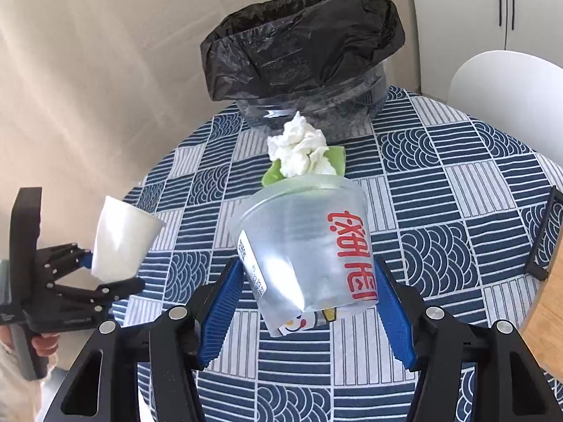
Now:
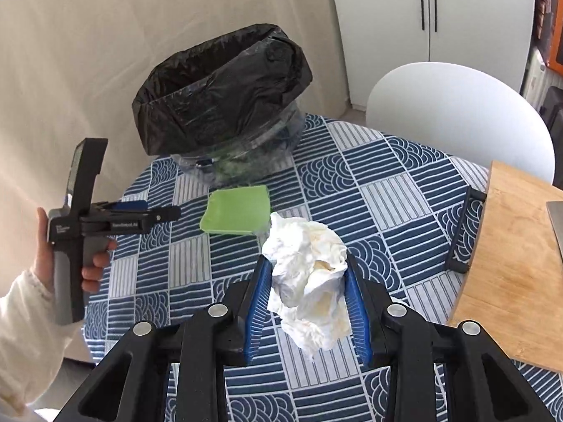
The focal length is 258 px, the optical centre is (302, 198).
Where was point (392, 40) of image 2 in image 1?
[468, 32]
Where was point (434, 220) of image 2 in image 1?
[517, 216]
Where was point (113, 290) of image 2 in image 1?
[150, 243]
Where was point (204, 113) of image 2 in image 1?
[286, 54]
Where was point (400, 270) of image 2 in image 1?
[479, 265]
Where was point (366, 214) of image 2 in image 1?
[450, 197]
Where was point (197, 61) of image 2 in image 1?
[275, 14]
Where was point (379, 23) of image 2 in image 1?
[456, 12]
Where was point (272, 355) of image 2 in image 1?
[321, 342]
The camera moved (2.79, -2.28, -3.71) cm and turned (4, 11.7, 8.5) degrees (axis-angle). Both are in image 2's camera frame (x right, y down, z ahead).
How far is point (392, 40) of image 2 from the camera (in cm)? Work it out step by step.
Same point in image 1: (468, 32)
Lens distortion: too large to triangulate
Estimated depth: about 106.5 cm
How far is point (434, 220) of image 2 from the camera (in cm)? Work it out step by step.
Same point in image 1: (517, 216)
Lens distortion: too large to triangulate
Estimated depth: about 28.5 cm
